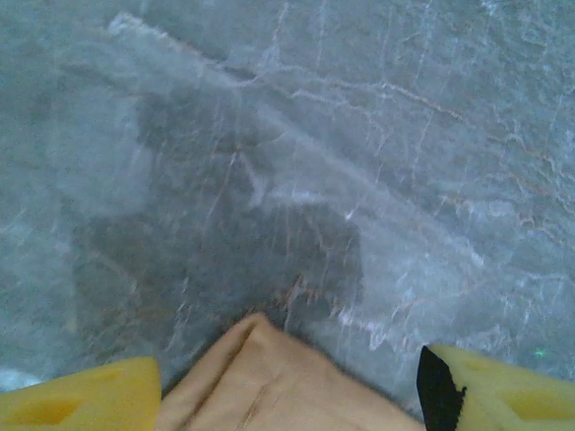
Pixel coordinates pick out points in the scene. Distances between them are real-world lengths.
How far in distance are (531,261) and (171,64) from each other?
0.123 metres

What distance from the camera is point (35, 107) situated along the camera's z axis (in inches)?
3.43

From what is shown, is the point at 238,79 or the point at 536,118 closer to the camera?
the point at 238,79

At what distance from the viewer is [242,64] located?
0.095 metres

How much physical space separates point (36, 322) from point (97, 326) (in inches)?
0.58

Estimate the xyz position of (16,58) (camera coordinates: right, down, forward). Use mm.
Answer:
(-60, -35, 84)

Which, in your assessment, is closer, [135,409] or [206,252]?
[135,409]

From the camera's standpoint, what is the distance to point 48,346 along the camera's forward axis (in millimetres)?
99

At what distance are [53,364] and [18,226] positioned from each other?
3.8cm

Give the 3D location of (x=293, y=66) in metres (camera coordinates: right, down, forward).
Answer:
(0.002, -0.037, 0.098)

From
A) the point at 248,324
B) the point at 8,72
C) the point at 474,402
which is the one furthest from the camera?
the point at 248,324

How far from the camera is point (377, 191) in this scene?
109 mm

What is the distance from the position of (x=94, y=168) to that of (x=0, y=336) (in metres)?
0.049

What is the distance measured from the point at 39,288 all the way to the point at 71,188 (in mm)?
27

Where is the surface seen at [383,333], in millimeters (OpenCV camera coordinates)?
(30, 36, 119)

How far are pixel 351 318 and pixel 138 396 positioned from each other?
0.208 ft

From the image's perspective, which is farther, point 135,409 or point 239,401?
point 239,401

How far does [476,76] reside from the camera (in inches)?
4.27

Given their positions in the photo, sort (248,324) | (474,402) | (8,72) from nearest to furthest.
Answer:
1. (474,402)
2. (8,72)
3. (248,324)

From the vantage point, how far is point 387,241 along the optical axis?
0.371 feet

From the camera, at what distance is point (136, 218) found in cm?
9.7

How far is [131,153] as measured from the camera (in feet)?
0.307

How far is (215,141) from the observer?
97mm
